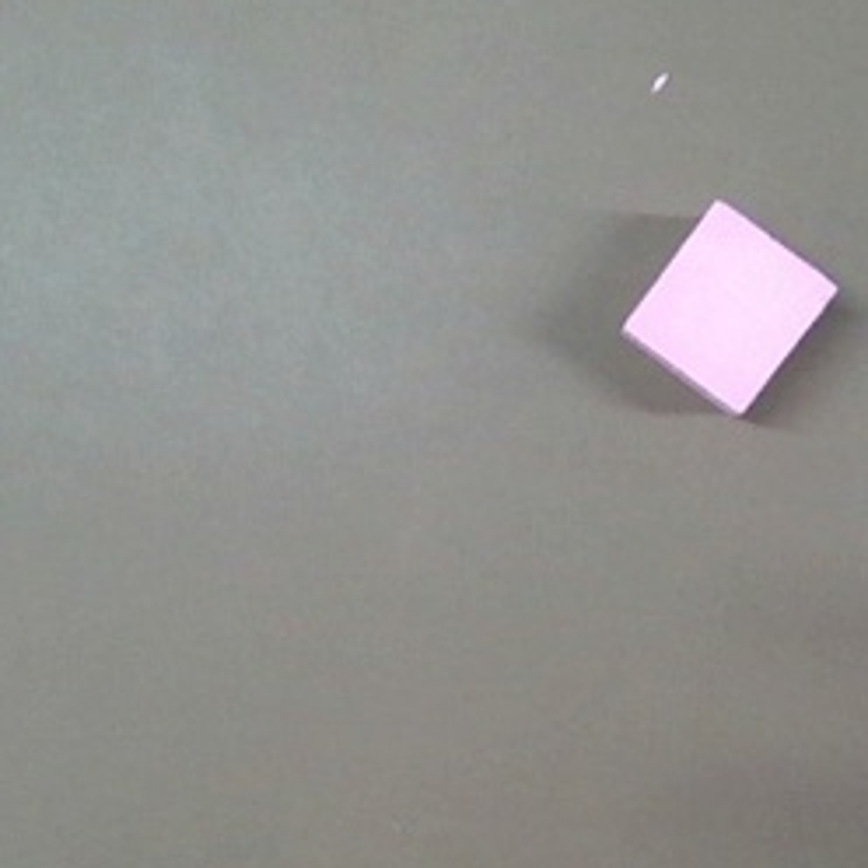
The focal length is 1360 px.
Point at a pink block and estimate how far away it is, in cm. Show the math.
Location: (740, 295)
Edge pixels: (681, 372), (777, 244)
Size in pixels = √((777 - 681)² + (372 - 244)²) = 160 px
Physical size ≈ 6.3 cm
Depth = focal length × physical size / size in pixels = 1360 × 6.3 / 160 = 53.5 cm
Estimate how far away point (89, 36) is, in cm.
57.8
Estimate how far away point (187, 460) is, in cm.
60.6
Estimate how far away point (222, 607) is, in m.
0.62
